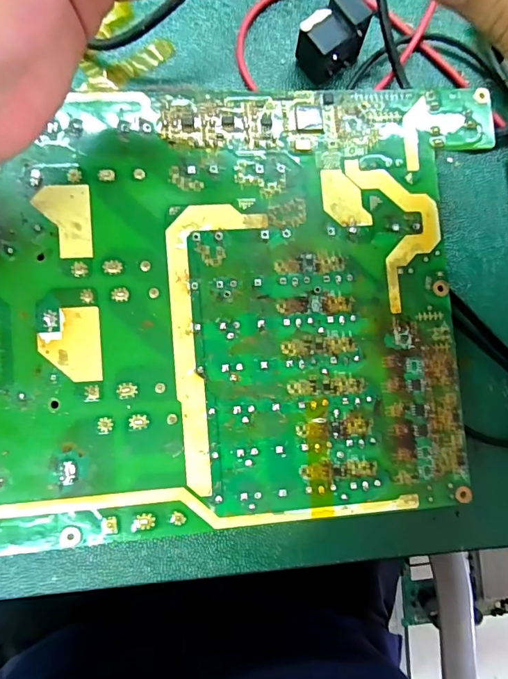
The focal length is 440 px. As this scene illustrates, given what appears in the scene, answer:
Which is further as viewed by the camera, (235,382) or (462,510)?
(462,510)

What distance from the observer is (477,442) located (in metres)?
0.229

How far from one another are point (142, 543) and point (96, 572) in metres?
0.027

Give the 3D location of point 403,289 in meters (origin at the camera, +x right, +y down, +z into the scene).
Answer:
(0.070, -0.022, 0.204)

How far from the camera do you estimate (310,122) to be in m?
0.215

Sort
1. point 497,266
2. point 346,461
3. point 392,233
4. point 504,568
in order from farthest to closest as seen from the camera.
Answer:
point 504,568, point 497,266, point 392,233, point 346,461

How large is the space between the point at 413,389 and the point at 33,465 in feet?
0.550

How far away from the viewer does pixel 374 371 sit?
19.6cm

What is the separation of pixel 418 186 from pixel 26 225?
17.8 cm

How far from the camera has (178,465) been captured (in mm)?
182

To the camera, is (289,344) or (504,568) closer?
(289,344)

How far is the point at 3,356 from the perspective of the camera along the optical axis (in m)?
0.186

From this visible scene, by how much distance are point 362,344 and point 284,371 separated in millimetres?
38

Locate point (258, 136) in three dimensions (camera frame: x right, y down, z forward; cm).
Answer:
(0.2, -9.2, 21.2)

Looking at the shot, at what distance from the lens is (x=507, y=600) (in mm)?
769

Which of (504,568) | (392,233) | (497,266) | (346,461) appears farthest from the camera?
(504,568)

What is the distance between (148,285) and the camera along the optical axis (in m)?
0.196

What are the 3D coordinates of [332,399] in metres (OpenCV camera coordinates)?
(0.035, 0.027, 0.192)

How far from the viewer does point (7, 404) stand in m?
0.181

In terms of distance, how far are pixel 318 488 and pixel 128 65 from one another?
0.783 feet

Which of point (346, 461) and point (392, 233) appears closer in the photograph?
point (346, 461)

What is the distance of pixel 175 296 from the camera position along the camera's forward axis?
0.643 feet

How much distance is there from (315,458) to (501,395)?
0.397 ft
